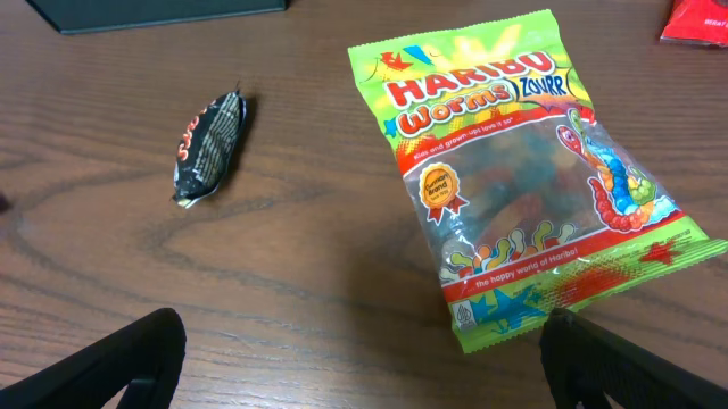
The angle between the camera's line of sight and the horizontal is 68 degrees.
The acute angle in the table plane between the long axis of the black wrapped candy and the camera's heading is 17 degrees.
